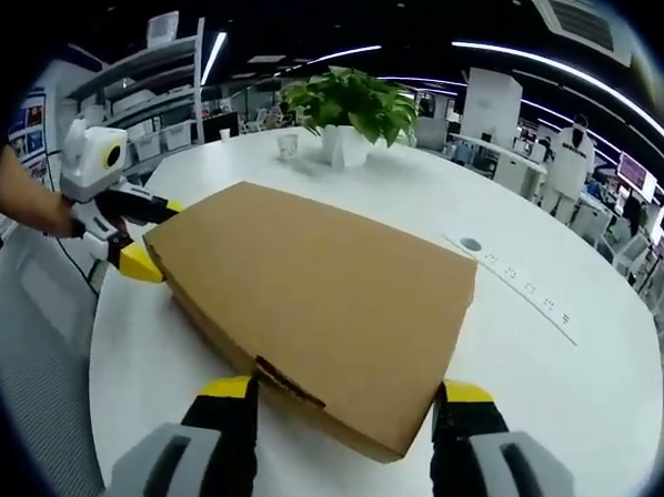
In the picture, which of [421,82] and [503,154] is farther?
[421,82]

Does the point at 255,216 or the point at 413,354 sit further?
the point at 255,216

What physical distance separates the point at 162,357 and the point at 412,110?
0.723 meters

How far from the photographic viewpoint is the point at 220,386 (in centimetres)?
8.4

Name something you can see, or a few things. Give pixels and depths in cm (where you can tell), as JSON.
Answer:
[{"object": "grey chair", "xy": [33, 350]}, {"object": "round socket cover", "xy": [471, 246], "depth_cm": 34.8}, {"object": "box", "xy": [311, 288], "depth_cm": 13.2}, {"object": "small cup", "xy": [289, 145], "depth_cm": 70.7}]

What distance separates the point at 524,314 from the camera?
0.225m

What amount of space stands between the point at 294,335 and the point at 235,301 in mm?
43

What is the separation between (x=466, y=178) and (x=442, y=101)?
5807 mm

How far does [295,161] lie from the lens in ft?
2.352

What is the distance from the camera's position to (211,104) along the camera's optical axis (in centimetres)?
491.9

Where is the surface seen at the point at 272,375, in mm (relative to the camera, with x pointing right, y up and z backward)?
(-28, -57, -93)

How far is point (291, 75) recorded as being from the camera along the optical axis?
547.0cm

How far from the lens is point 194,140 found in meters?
1.840

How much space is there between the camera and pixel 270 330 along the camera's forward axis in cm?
10.9

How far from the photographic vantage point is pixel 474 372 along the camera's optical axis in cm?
17.2

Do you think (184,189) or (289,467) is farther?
(184,189)

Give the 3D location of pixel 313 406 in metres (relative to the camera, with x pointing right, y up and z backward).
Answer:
(-0.008, -0.064, -0.080)

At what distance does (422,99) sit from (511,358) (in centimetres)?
669.3
